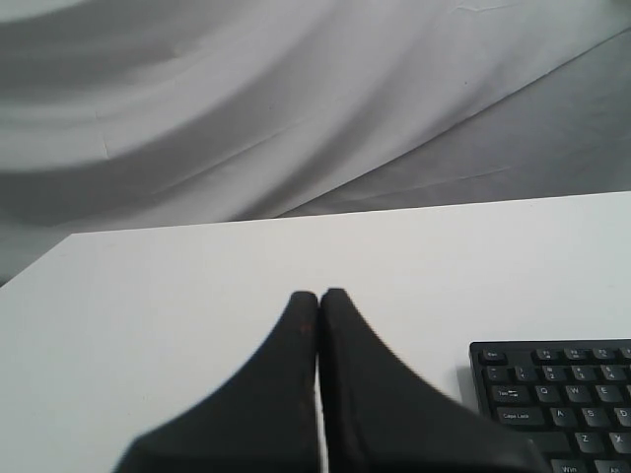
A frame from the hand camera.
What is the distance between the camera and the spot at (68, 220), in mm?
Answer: 1138 millimetres
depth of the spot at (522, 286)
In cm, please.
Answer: 46.1 centimetres
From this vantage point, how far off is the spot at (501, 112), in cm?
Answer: 105.4 centimetres
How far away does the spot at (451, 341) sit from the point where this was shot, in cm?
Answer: 40.7 centimetres
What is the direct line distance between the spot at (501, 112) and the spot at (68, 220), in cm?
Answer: 100.6 centimetres
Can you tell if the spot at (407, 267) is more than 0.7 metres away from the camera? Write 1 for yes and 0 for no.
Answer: 0
